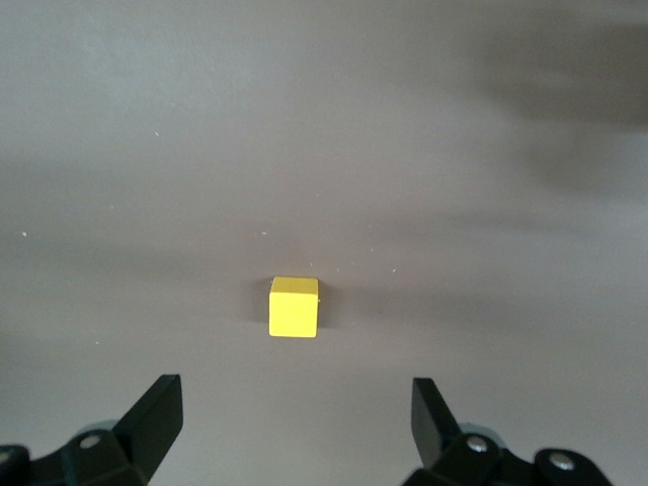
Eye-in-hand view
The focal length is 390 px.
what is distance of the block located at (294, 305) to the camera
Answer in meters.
about 0.402 m

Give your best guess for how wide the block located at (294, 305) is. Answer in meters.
about 0.051 m

